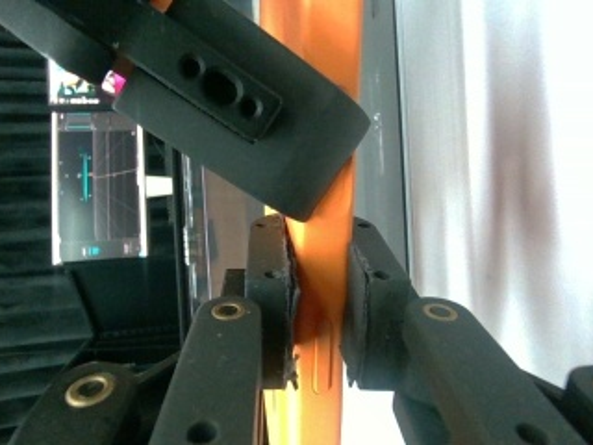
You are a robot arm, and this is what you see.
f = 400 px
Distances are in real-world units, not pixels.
As the crow flies, the spot at pixel (56, 82) to the spot at pixel (530, 203) is one hundred seventy-four centimetres.
The estimated depth of the spot at pixel (530, 203) from the camera is fourteen centimetres.
As far as I can tell, the spot at pixel (52, 338) is one hundred seventy-two centimetres from the camera.
From the lens, the spot at pixel (125, 212) is about one hundred forty-eight centimetres away.
The z-distance from the camera to the spot at pixel (497, 190) is fifteen centimetres.
